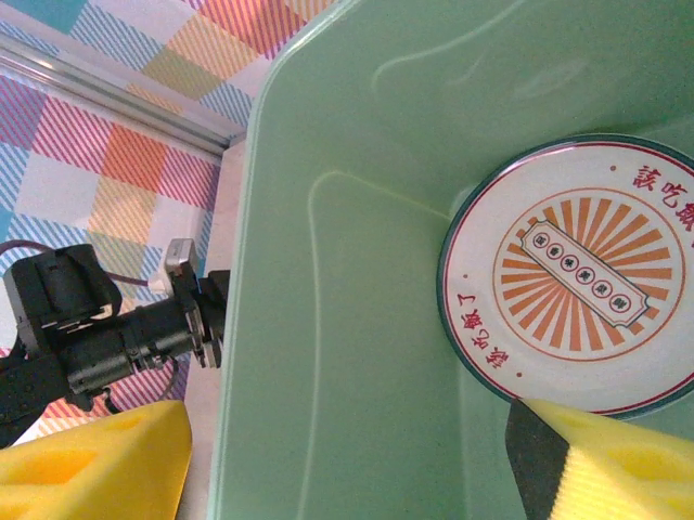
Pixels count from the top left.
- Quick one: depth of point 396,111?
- Approximately 264 mm.
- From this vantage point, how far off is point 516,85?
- Approximately 240 mm.
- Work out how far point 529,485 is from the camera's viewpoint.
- Approximately 84 mm.
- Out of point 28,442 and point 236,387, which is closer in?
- Point 28,442.
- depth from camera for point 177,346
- Approximately 392 mm.
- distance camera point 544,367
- Approximately 271 mm.
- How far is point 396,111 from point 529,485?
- Approximately 227 mm.
